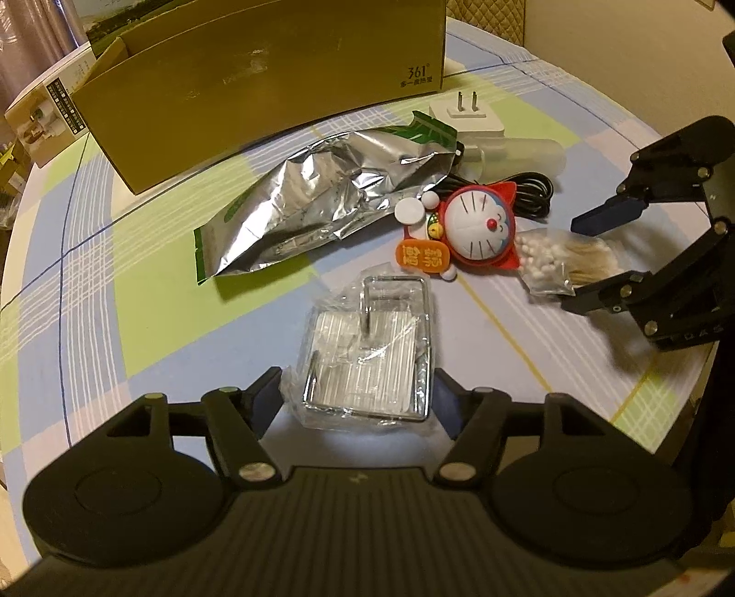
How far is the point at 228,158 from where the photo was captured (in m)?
0.289

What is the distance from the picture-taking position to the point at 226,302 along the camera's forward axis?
0.685 feet

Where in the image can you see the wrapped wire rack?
(367, 353)

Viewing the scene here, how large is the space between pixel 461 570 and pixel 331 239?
19.0 cm

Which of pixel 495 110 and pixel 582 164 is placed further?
pixel 495 110

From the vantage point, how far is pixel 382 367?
0.463 feet

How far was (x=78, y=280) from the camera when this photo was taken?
0.768 ft

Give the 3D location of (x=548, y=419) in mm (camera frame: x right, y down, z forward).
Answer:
(49, 33, 74)

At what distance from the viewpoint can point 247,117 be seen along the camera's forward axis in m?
0.265

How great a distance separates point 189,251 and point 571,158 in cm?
33.7

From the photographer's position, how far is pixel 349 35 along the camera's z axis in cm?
23.1

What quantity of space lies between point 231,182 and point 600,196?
0.316 metres

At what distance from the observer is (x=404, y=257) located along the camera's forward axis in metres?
0.195

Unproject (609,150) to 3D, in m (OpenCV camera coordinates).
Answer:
(0.258, -0.145, 0.260)

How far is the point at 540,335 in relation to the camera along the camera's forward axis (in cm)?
17.8

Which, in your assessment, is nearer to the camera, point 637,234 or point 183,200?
point 637,234

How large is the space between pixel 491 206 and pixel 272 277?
5.44 inches

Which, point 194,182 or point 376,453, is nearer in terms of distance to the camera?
point 376,453
